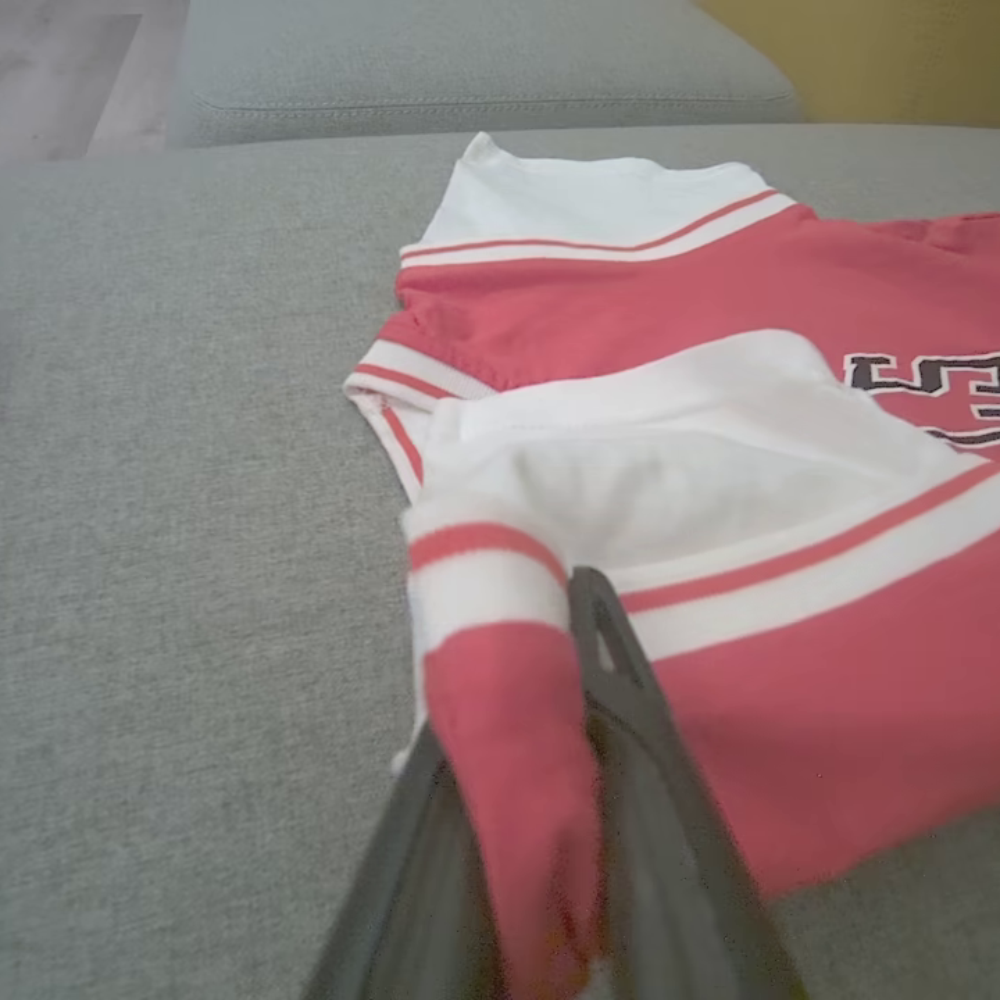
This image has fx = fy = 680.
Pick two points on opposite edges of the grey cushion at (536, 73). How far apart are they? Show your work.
Actual size ≈ 52.1 cm
Opposite edges: (178, 73), (779, 73)
Size in the image = 779 - 178 = 601 px
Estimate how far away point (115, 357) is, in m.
0.21
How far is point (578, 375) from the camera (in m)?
0.20
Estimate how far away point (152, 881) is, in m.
0.13
